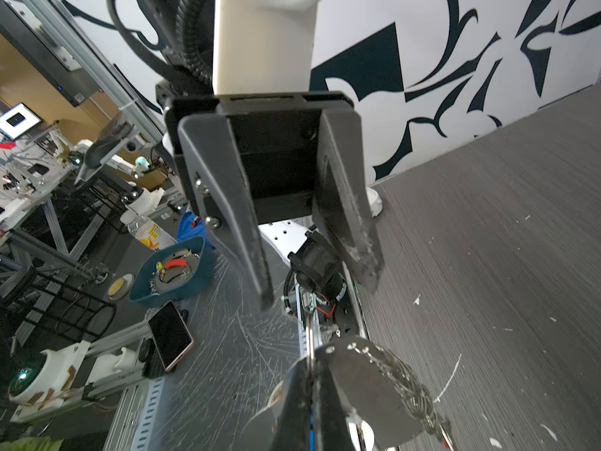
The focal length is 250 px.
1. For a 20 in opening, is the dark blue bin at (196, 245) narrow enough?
yes
